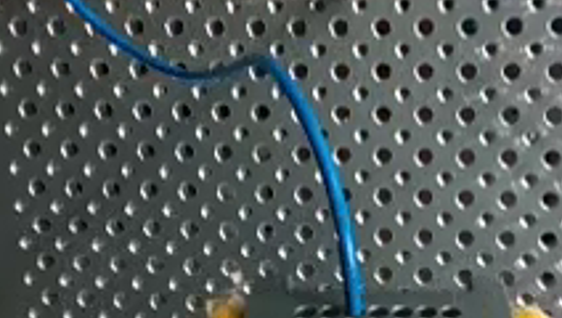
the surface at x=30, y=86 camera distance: 420 mm
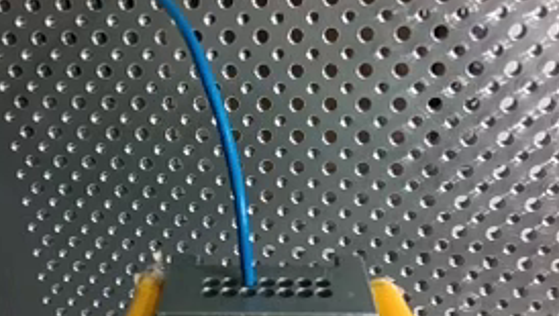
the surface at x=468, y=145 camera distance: 366 mm
